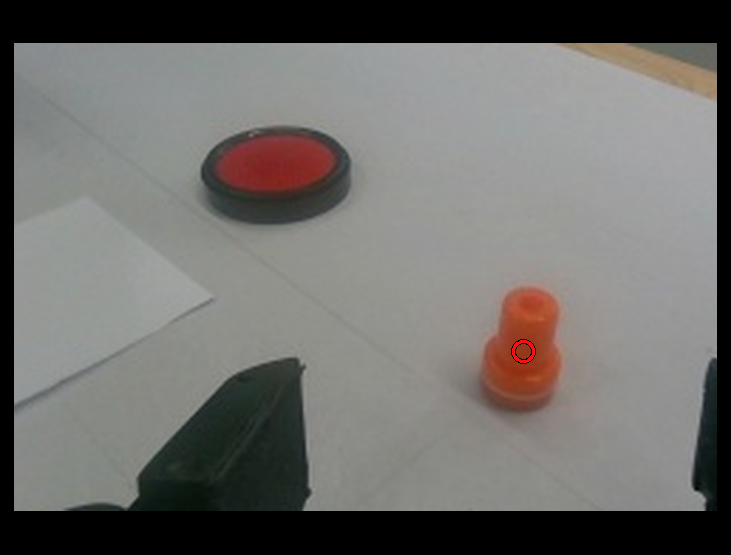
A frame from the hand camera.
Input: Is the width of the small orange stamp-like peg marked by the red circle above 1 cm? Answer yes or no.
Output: yes
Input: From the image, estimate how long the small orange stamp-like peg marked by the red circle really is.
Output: 4.1 cm
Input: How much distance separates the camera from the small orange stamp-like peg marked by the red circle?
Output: 19.5 cm
